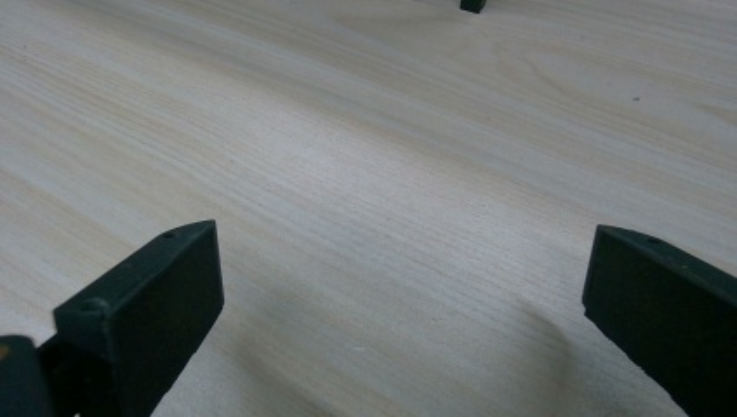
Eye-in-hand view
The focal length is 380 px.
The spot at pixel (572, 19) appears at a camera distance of 179 millimeters.
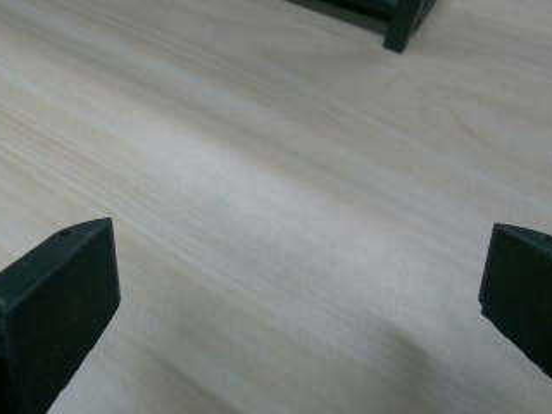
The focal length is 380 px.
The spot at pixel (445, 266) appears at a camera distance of 127 millimeters.
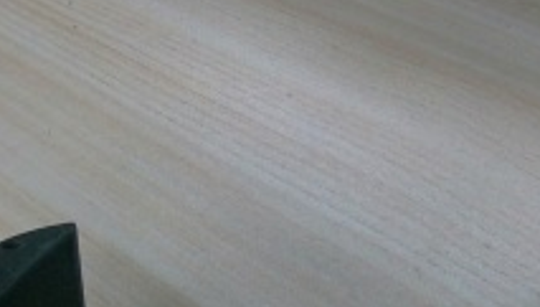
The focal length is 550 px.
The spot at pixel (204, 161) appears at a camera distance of 125 millimeters.
